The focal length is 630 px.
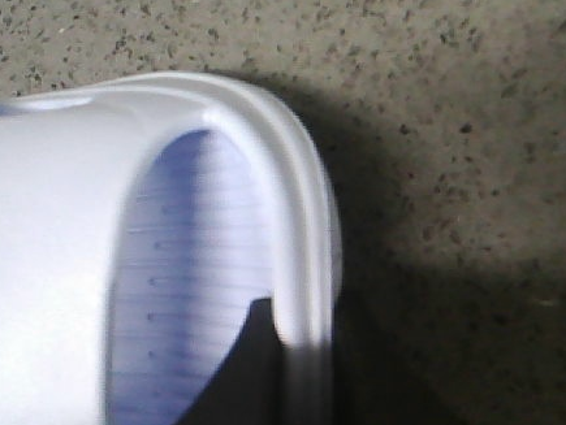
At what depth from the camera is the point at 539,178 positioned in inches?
5.14

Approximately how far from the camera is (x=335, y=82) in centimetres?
15.5

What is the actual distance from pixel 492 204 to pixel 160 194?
73 mm

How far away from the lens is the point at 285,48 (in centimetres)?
16.3

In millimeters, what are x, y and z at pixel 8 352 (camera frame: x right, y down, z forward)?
(-54, 28, 131)

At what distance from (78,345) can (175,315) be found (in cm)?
2.7

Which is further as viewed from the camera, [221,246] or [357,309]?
[221,246]

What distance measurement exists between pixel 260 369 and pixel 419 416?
0.074 feet

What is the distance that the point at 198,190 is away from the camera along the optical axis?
14.4 cm

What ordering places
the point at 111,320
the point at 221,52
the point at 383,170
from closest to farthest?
the point at 111,320 → the point at 383,170 → the point at 221,52

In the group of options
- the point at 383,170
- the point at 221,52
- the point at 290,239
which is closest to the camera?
the point at 290,239

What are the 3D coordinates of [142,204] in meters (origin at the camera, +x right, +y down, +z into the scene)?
(-0.032, -0.002, 0.147)

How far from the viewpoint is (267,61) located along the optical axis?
165mm

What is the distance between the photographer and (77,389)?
0.125 m

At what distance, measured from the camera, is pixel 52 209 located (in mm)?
134

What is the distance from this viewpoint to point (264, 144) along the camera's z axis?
117 mm

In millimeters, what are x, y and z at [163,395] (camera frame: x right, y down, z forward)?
(-27, 41, 147)

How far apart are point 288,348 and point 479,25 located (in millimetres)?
88

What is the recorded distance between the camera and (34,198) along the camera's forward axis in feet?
0.449

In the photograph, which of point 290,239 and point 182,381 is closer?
point 290,239

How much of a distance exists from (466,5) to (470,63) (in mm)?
14

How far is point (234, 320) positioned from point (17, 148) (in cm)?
6.2

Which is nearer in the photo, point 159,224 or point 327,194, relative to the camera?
point 327,194
